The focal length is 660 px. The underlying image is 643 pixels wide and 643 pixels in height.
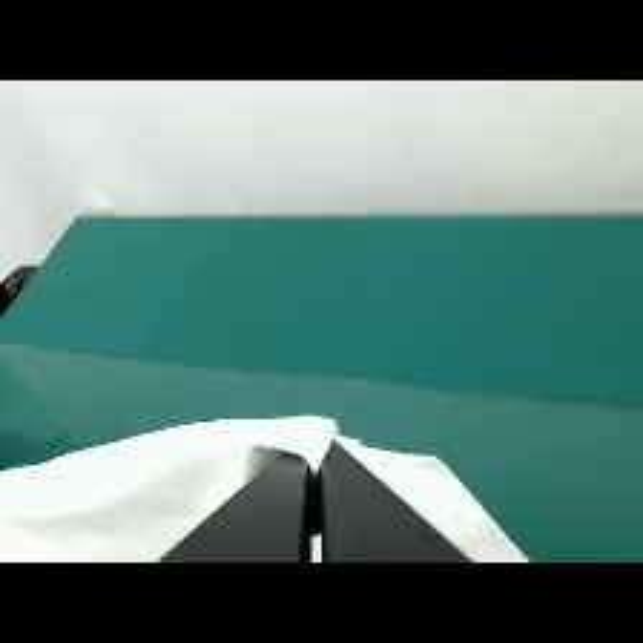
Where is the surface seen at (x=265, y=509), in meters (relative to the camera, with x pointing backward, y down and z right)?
(-0.121, 0.028, -0.003)

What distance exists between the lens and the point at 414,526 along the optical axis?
0.370ft

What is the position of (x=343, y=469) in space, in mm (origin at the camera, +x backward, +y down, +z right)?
(-141, 24, 14)

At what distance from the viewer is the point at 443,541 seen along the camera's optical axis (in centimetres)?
10.8

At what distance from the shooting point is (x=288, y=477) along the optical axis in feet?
0.453

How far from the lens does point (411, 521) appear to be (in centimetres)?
11.5

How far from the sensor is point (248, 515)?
11.9 cm

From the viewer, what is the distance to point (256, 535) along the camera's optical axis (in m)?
0.111

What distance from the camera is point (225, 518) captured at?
118 millimetres

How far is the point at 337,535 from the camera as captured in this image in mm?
113

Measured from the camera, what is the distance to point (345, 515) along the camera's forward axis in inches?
4.71
